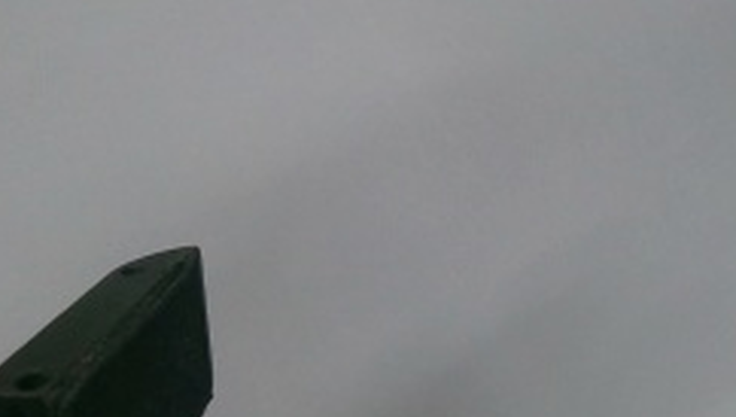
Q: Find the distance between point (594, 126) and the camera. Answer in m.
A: ~0.19 meters
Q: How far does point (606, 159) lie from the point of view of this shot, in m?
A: ~0.19 meters
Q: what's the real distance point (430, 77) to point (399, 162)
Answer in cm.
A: ~4 centimeters
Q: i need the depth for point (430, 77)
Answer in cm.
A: ~21 centimeters
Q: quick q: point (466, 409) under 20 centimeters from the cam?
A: yes
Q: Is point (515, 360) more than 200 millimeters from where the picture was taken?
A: no
